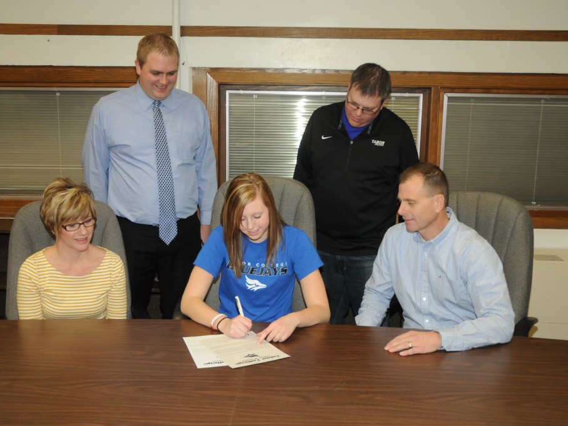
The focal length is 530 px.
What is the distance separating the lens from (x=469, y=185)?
342 centimetres

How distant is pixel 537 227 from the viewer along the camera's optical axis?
3372 mm

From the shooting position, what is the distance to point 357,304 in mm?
2548

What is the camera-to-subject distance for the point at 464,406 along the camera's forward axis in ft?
4.11

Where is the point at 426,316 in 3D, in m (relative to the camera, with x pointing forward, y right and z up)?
(1.96, 0.53, -0.38)

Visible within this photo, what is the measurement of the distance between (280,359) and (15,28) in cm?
273

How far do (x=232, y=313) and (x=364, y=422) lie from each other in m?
0.92

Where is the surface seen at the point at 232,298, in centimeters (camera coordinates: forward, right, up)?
(202, -20, -33)

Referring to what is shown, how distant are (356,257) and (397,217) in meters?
0.69

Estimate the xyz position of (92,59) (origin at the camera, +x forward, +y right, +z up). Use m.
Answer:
(3.15, -1.15, 0.93)

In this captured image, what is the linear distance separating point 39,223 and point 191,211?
2.45 feet

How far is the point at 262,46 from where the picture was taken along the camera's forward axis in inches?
124

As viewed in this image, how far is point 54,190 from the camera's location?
76.4 inches

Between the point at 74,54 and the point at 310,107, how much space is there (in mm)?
1467

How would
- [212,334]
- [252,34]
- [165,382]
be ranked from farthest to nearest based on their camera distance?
[252,34], [212,334], [165,382]

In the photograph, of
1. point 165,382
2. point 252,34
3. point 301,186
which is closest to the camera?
point 165,382

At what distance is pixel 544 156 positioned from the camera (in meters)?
3.39

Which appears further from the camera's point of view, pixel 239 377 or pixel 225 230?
pixel 225 230

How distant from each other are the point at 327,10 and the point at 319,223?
1370 millimetres

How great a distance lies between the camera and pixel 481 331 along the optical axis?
158cm

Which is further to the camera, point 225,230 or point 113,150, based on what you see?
point 113,150

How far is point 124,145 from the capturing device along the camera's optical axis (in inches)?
96.9

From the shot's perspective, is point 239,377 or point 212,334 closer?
point 239,377
